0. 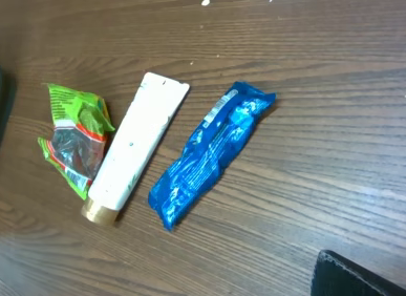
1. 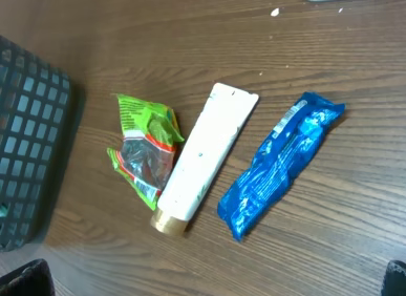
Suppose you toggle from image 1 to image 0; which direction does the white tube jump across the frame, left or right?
Left

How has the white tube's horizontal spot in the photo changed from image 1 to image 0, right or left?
Left

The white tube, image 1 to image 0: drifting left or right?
Left

